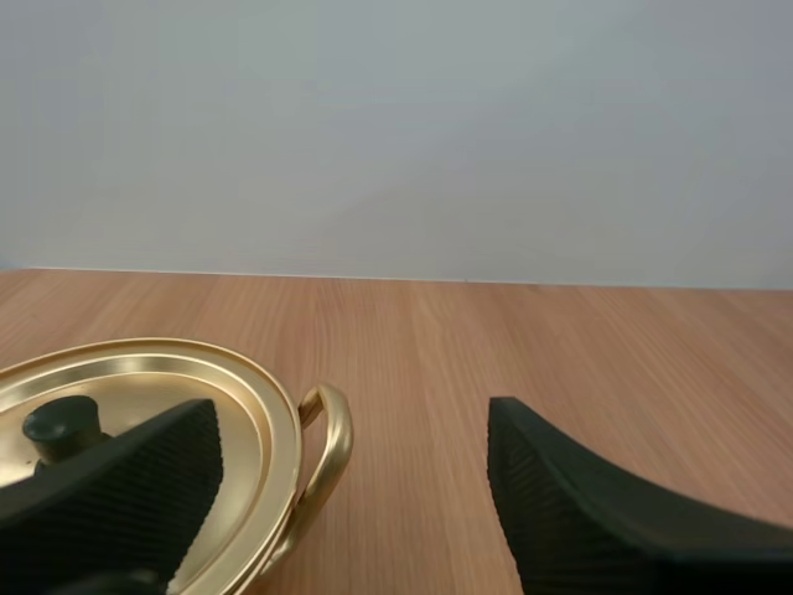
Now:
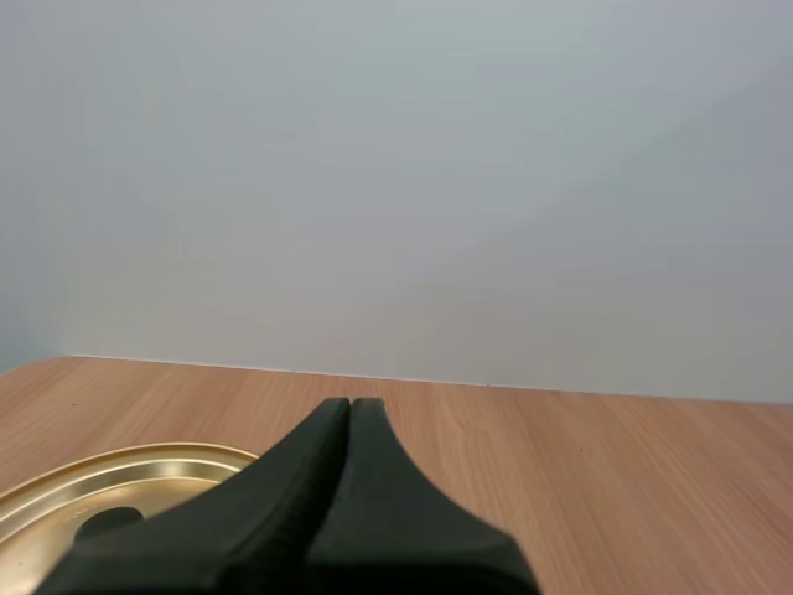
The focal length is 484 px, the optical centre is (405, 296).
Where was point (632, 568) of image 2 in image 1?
[603, 441]
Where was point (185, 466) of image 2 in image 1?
[146, 361]
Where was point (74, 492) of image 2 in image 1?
[27, 391]
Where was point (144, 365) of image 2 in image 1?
[107, 274]
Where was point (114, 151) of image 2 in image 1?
[31, 27]
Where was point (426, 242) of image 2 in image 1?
[397, 129]
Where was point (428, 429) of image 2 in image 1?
[404, 324]
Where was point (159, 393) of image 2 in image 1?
[125, 301]
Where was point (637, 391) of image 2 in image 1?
[614, 281]
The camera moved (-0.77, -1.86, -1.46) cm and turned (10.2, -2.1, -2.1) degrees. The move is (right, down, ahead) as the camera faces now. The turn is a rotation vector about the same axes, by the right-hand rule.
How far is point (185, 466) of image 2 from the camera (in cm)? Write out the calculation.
Match in image 1: (146, 361)
Lens distortion: small
With the camera's turn undone = (146, 361) rotated by (-10.2, 2.1, 2.1) degrees = (155, 440)
Shift in x = 155 - 185 = -30 px
Pixels from centre = 155 - 405 = -250 px
Depth = (focal length * move right - pixels from centre * move ahead) / shift = (484 * (-0.77) - (-250) * (-1.46)) / (-30) = (-372.68 - 365) / (-30) = -737.68 / (-30) = 24.6 cm
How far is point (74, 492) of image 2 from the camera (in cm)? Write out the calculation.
Match in image 1: (27, 391)
Lens distortion: small
With the camera's turn undone = (27, 391) rotated by (-10.2, 2.1, 2.1) degrees = (32, 466)
Shift in x = 32 - 74 = -42 px
Pixels from centre = 32 - 405 = -373 px
Depth = (focal length * move right - pixels from centre * move ahead) / shift = (484 * (-0.77) - (-373) * (-1.46)) / (-42) = (-372.68 - 544.58) / (-42) = -917.26 / (-42) = 21.8 cm
